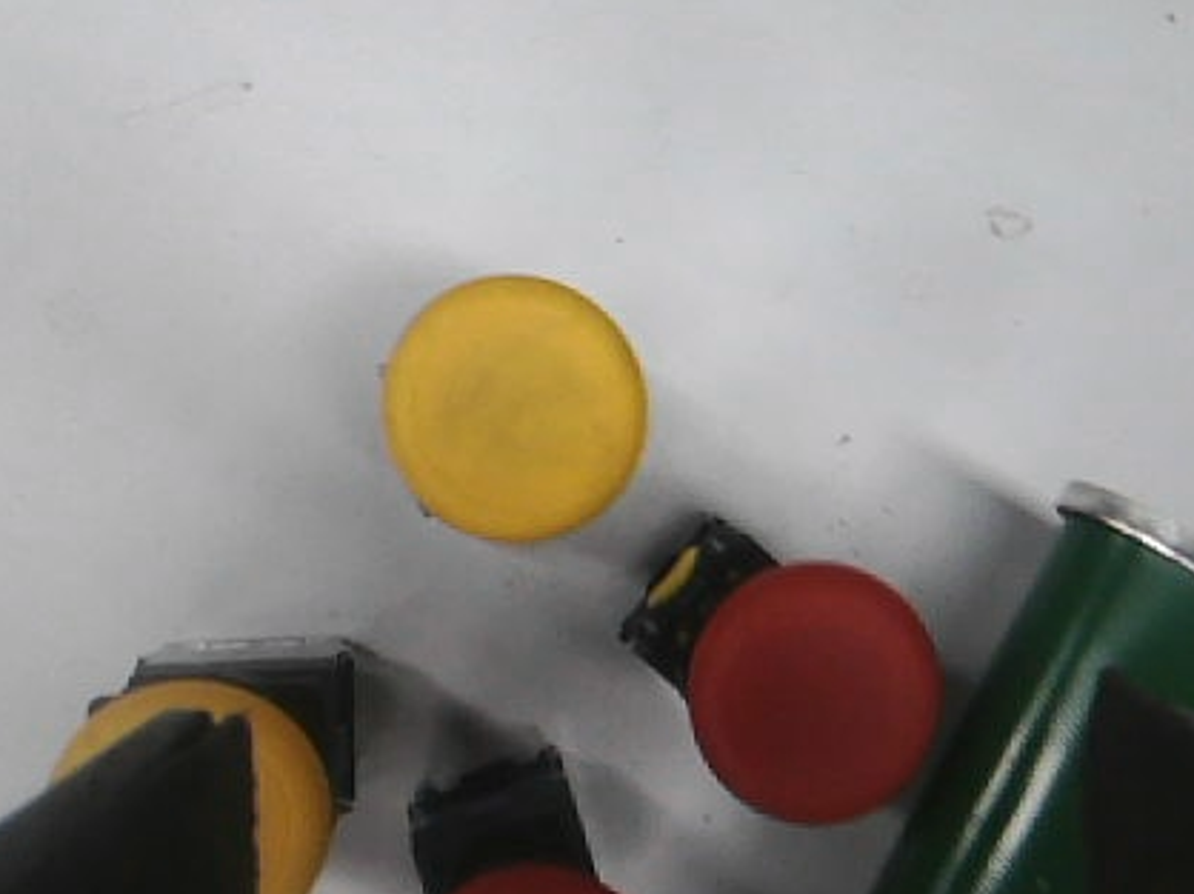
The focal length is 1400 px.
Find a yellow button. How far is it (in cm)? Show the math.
Pixel: (515, 384)
Edge pixels: (515, 278), (515, 541)
Size in pixels = 541 - 278 = 263 px
Physical size ≈ 3.8 cm
Distance = focal length × physical size / size in pixels = 1400 × 3.8 / 263 = 20.2 cm
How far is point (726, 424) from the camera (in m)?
0.280
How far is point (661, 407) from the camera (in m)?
0.278
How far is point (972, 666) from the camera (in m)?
0.288
